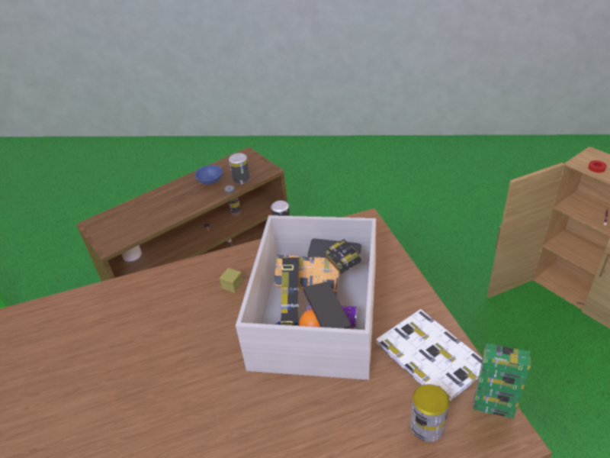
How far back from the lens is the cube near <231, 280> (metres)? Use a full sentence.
Looking through the camera, the cube near <231, 280> is about 1.51 m away.
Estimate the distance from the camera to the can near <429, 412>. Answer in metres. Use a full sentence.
In camera coordinates, the can near <429, 412> has a depth of 1.08 m.
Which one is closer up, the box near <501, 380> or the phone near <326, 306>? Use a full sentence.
Checking the box near <501, 380> against the phone near <326, 306>, the one with less depth is the box.
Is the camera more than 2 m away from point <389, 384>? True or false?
false
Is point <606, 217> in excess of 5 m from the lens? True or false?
false
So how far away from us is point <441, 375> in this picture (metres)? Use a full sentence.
Seen from the camera, point <441, 375> lies at a depth of 1.26 m.
